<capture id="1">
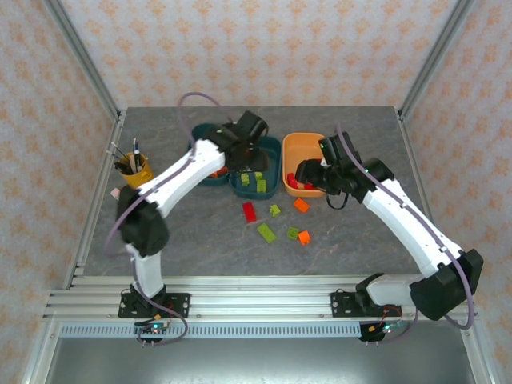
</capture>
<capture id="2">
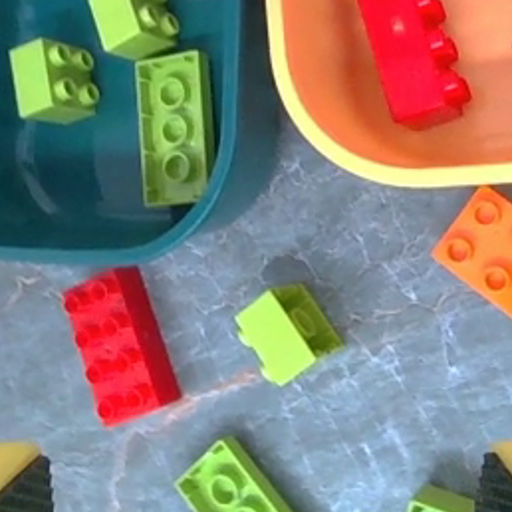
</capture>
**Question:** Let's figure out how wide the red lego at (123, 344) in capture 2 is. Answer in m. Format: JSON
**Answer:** {"value_m": 0.037}

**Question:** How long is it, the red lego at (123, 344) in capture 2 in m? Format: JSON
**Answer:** {"value_m": 0.062}

